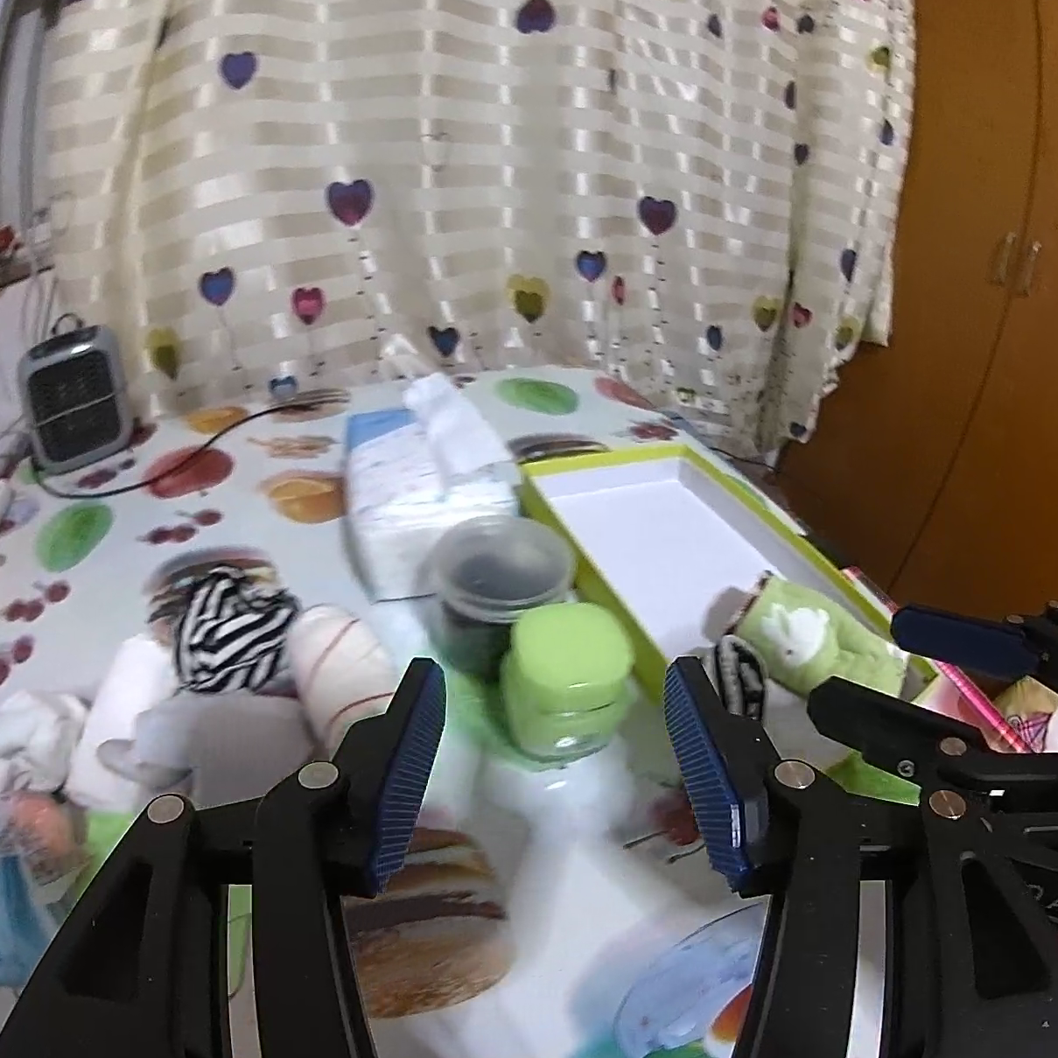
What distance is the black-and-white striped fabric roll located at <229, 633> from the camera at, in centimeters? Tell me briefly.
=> Estimated at 23.5 centimetres.
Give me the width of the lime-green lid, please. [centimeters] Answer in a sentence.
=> That'd be about 4.9 centimetres.
